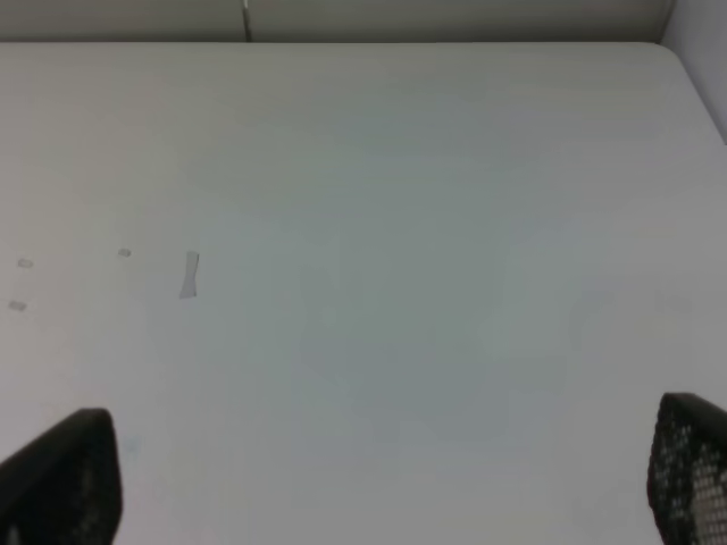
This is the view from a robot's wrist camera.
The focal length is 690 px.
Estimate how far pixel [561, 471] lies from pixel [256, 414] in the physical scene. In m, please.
0.179 metres

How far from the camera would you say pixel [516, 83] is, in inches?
24.7 inches

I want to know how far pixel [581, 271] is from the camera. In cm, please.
48.9 centimetres

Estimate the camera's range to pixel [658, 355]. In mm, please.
448 millimetres

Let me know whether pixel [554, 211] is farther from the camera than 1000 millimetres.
no

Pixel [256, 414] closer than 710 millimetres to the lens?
yes

